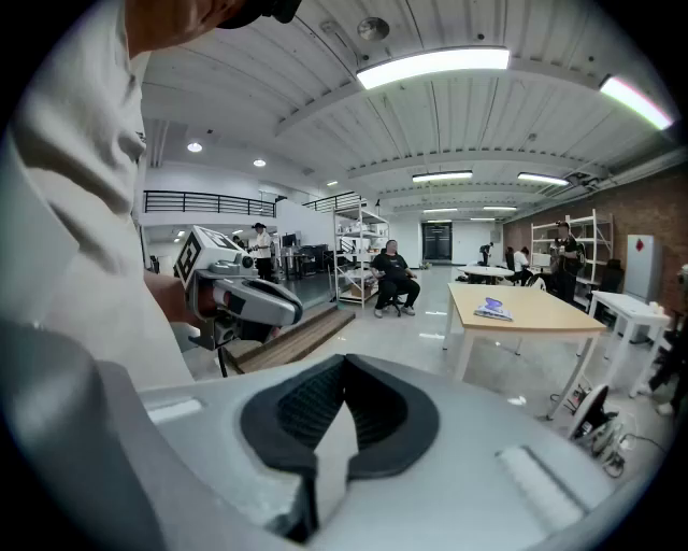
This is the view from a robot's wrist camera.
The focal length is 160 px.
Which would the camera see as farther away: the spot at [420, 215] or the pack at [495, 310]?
The spot at [420, 215]
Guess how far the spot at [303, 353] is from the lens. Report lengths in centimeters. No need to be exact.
Approx. 170 cm
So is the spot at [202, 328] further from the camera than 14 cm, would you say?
Yes
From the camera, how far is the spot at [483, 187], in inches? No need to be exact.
Approx. 135 in
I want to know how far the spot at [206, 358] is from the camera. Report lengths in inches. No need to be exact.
Approx. 59 in
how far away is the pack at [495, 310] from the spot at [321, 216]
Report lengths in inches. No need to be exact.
Approx. 286 in
